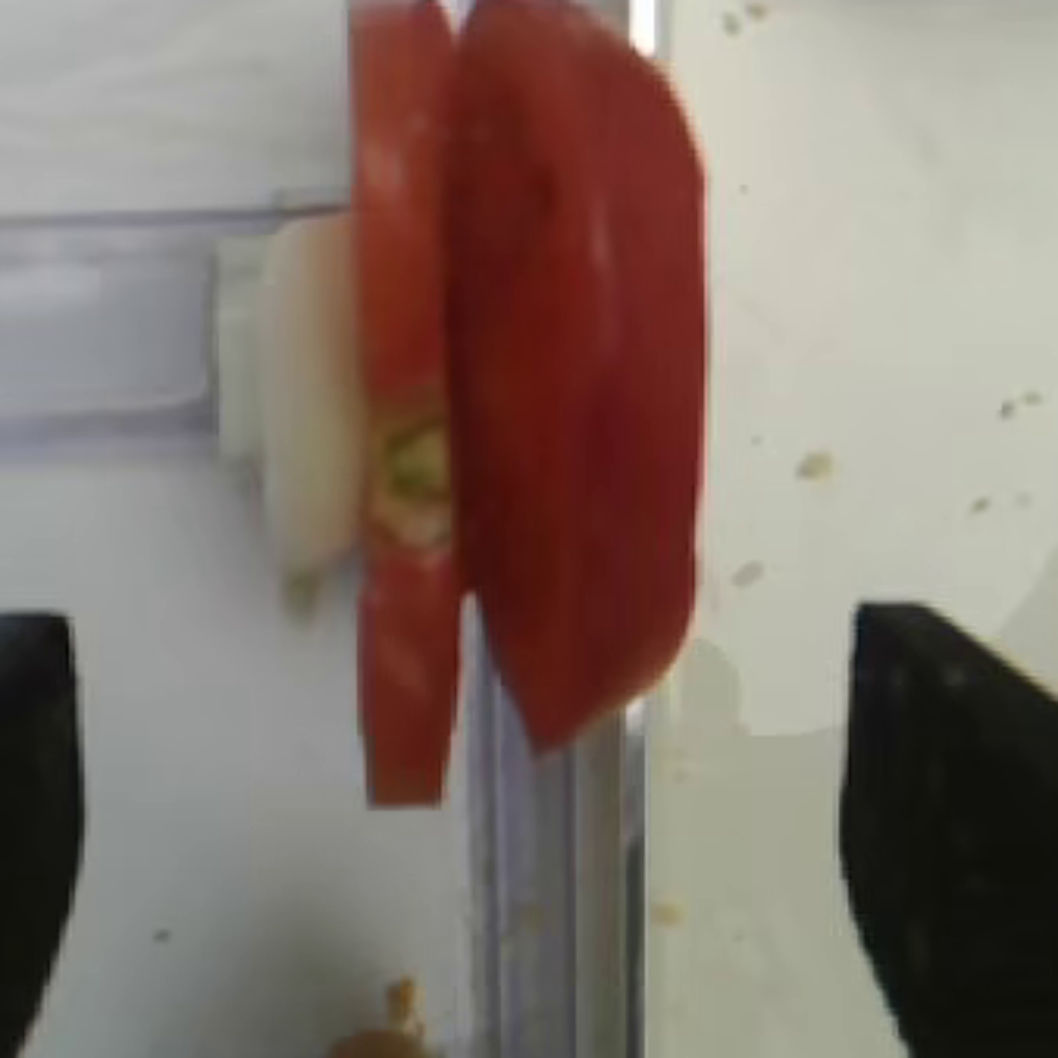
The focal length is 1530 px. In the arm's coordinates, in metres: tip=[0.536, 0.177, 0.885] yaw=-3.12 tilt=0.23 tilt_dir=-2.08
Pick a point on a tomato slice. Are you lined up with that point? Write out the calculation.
Tomato slice: pixel (571, 208)
Spot straight below the gripper: (408, 541)
Gap right in the picture ~ 0.016 m
Gap up in the picture ~ 0.037 m
Picture right, in the arm's axes = (cos(yaw), sin(yaw)) = (cos(-3.12), sin(-3.12)) = (-1.000, -0.022)
Picture up, in the arm's axes = (-sin(yaw), cos(yaw)) = (0.022, -1.000)
Move = gap right * picture right + gap up * picture up = 0.016 * (-1.000, -0.022) + 0.037 * (0.022, -1.000) = (-0.015, -0.037) m
Target = tip + move = (0.536, 0.177) + (-0.015, -0.037) = (0.521, 0.140) m
Length of the move = sqrt((-0.015)**2 + (-0.037)**2) = 0.040 m
Lined up (within 0.02 m)? 0.040 >= 0.02, so no
